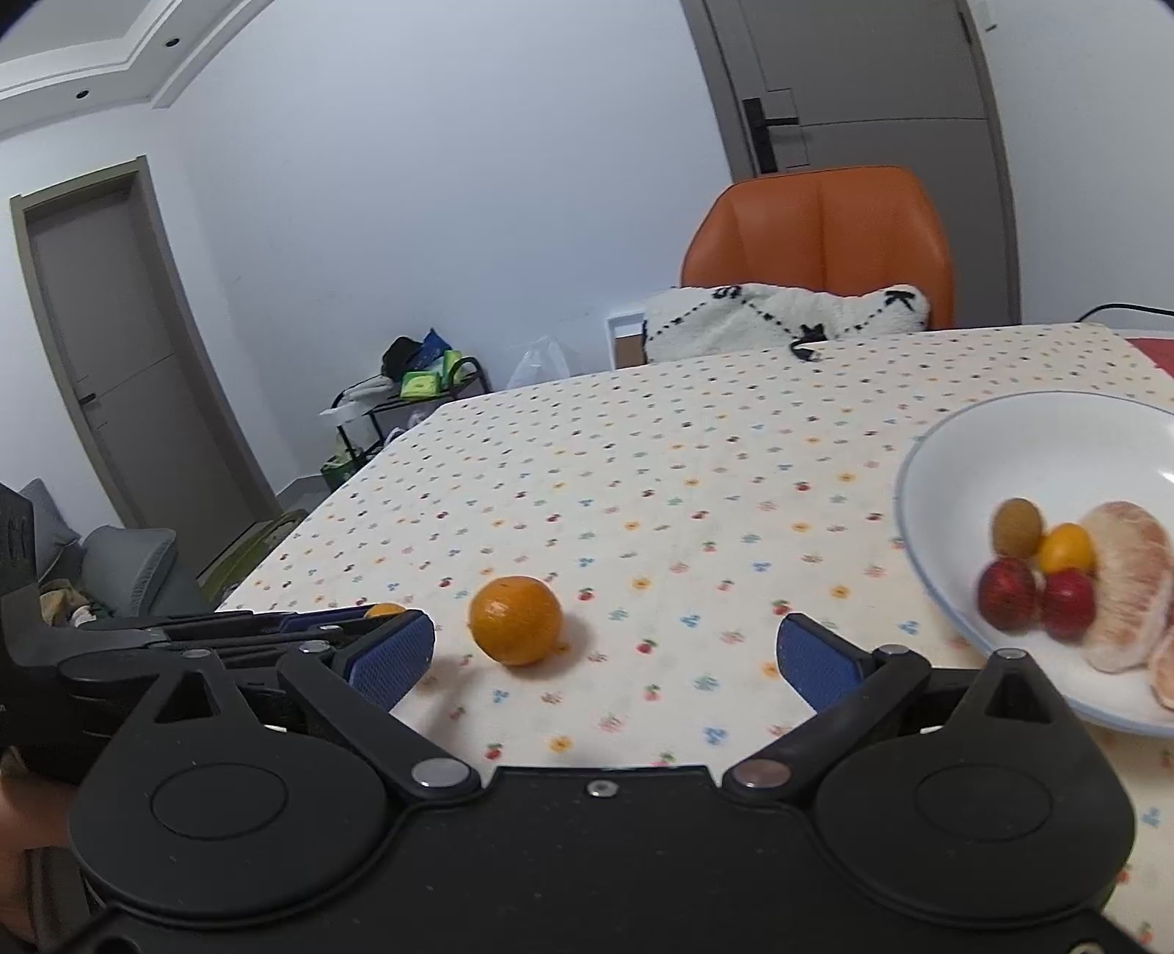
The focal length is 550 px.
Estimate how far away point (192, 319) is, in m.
1.962
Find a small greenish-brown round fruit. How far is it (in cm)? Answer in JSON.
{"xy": [1017, 528], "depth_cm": 16.4}
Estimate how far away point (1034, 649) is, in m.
0.139
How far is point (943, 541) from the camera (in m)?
0.178
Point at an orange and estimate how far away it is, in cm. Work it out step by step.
Position in the image: (515, 614)
Edge pixels: (515, 577), (515, 665)
Apparent size = 665 - 577 = 88 px
True size: about 3.6 cm
Depth = focal length * true size / apparent size = 550 * 3.6 / 88 = 22.5 cm
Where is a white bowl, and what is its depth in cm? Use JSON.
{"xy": [1070, 452], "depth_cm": 19.5}
